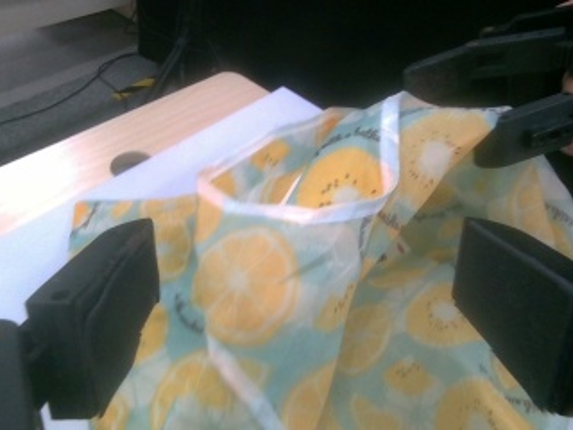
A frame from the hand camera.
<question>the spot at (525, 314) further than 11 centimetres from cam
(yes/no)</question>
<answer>no</answer>
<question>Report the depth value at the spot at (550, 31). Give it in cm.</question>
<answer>About 22.0 centimetres from the camera.</answer>
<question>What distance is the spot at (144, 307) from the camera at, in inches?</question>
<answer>About 3.4 inches from the camera.</answer>
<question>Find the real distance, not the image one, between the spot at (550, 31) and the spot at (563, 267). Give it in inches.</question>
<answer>About 8.2 inches.</answer>
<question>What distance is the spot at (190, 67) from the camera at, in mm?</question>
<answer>About 1385 millimetres.</answer>
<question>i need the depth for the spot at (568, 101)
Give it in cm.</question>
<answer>The camera is 17.8 centimetres from the spot at (568, 101).</answer>
